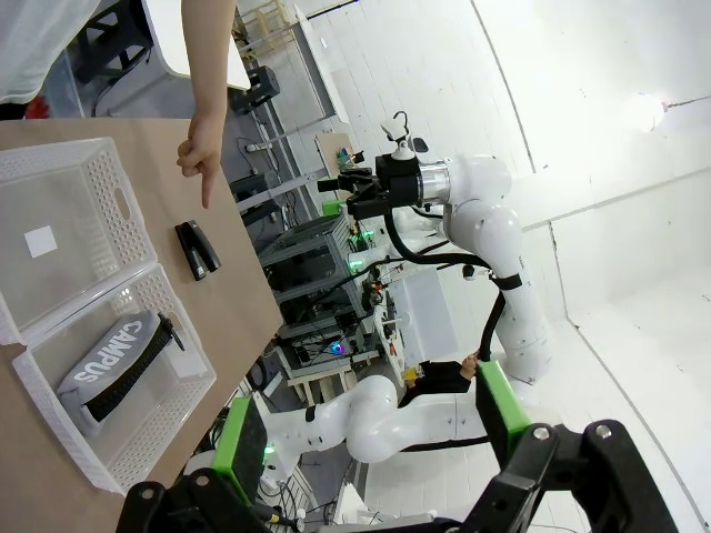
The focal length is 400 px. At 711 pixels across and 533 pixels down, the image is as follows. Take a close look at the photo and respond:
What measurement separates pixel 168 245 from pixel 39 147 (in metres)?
0.329

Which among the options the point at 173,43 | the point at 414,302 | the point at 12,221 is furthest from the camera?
the point at 414,302

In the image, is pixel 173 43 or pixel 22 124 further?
pixel 173 43

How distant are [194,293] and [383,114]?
3.464 m

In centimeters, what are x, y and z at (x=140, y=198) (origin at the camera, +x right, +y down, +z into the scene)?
(-36.6, -13.5, 63.7)

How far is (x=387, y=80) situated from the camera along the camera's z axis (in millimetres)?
3591

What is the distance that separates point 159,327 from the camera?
1.676ft

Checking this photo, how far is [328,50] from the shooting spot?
11.630 feet

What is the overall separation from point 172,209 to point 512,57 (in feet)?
12.456

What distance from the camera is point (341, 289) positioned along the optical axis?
2.822 metres

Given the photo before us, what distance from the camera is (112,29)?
152.8 centimetres

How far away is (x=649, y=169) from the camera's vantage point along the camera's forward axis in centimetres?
343.0

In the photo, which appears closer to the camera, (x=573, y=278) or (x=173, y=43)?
(x=173, y=43)

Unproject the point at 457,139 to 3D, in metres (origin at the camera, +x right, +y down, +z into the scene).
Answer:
(1.065, -1.333, 3.713)

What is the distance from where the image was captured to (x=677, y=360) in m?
2.652

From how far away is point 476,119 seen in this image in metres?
3.607

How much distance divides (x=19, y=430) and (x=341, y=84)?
393.1cm

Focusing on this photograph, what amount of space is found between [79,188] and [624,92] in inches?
180.77

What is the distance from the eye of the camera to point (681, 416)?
6.916 feet

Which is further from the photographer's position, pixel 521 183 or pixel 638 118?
pixel 521 183

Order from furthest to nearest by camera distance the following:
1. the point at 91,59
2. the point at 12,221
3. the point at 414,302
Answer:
1. the point at 414,302
2. the point at 91,59
3. the point at 12,221

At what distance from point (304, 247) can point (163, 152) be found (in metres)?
1.783

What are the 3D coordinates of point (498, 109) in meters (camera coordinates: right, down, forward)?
(1.462, -1.620, 3.533)
